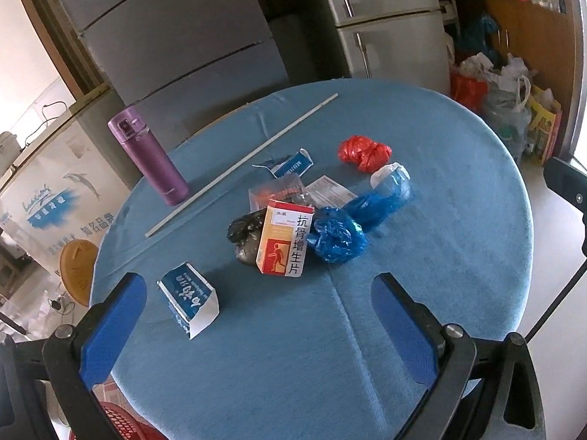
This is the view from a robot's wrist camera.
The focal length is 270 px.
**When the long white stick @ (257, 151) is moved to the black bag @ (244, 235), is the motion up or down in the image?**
Down.

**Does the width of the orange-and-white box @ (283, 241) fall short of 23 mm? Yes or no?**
No.

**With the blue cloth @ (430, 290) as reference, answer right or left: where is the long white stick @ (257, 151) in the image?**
Left.

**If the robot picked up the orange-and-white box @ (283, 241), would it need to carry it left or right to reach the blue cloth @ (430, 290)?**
Right.

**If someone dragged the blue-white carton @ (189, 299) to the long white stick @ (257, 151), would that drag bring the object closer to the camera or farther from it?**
Farther.

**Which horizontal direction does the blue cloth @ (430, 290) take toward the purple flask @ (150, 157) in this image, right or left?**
Left.

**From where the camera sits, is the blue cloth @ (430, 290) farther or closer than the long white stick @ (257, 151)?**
Closer.

